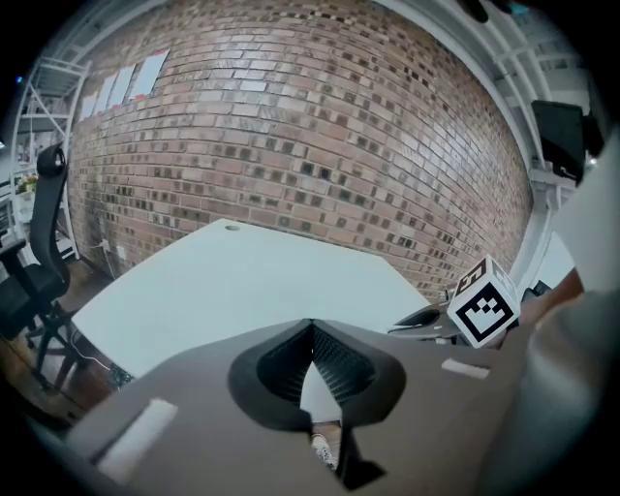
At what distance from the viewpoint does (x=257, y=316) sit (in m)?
0.209

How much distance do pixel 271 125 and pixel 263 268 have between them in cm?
55.1

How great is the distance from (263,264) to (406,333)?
1.071 feet

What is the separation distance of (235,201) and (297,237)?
12.20 inches

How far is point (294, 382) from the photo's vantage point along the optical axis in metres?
0.075

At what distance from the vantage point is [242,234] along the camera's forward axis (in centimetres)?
48.0

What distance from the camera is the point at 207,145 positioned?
46.3 centimetres

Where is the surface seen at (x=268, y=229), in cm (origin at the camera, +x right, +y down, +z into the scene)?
(-17.3, -7.8, 61.4)

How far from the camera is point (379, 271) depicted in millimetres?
522

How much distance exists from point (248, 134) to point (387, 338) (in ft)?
2.311

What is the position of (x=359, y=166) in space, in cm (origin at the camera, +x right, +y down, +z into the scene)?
(21.8, -34.7, 55.8)

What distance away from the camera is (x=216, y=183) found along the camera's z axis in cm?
53.0

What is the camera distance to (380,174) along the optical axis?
0.576 metres

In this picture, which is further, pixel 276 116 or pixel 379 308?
pixel 276 116

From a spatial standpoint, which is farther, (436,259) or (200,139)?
(436,259)

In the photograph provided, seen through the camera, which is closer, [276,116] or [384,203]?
[276,116]

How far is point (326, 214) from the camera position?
0.629 meters

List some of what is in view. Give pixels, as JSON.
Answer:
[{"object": "shoe", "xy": [325, 447]}]
